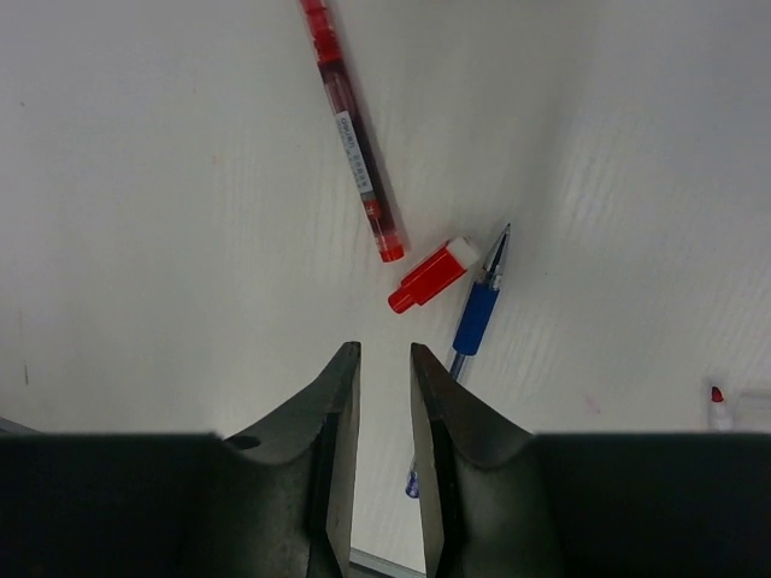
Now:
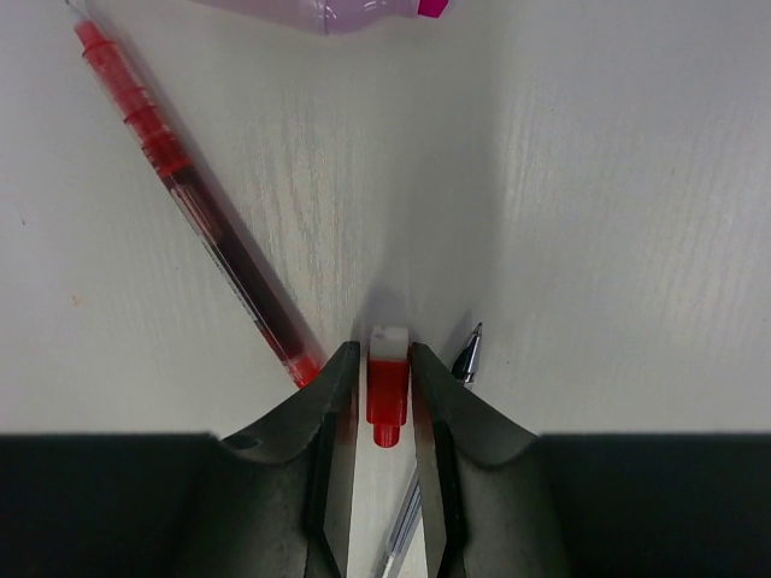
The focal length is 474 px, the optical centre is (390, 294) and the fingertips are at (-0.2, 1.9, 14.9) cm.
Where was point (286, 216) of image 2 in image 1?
[395, 118]
